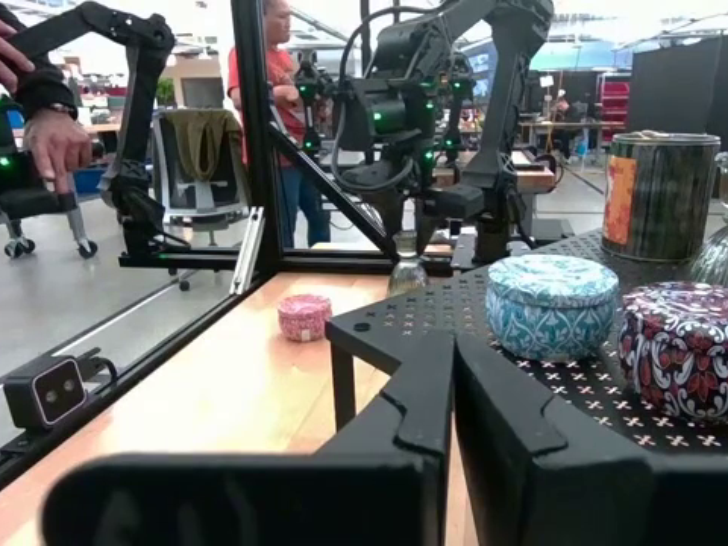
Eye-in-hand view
In this picture, how far from the camera is the spot at pixel (414,363)?
85 millimeters from the camera.

Depth of the blue patterned holder @ (554,304) from the viewer?
Depth: 203 millimeters.

Tell which is farther away: the spot at pixel (258,257) or the spot at pixel (689,88).
The spot at pixel (689,88) is further away.

dist the spot at pixel (689,88) to the blue patterned holder @ (554,304)?
roughly 2562 millimeters

Is the spot at pixel (194,373) nearer to the point the photo was taken from than the spot at pixel (275,200)? Answer yes or no.
Yes.

Depth of the spot at pixel (681,112) minus depth of the spot at pixel (537,401)?
Depth difference is 2102 millimeters.

Tell me the distance between the spot at pixel (258,257) and the spot at pixel (681,112).
Somewhere around 2285 millimeters.

